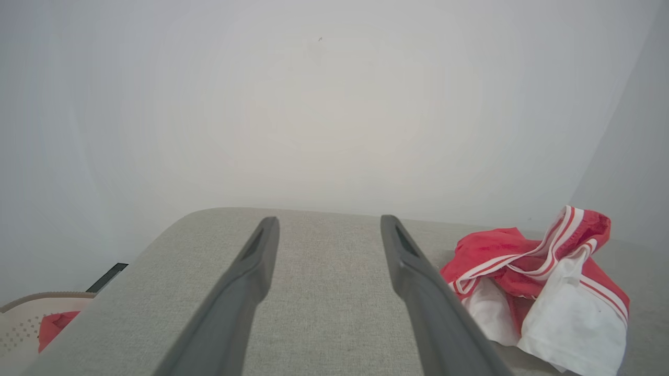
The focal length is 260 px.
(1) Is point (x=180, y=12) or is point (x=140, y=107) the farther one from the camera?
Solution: point (x=140, y=107)
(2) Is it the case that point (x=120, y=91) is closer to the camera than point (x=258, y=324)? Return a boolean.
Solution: false
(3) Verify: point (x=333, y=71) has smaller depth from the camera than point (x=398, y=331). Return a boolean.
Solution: false
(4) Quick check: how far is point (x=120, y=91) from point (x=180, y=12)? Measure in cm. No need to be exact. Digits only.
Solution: 22
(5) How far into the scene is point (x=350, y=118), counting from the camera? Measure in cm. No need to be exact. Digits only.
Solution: 54
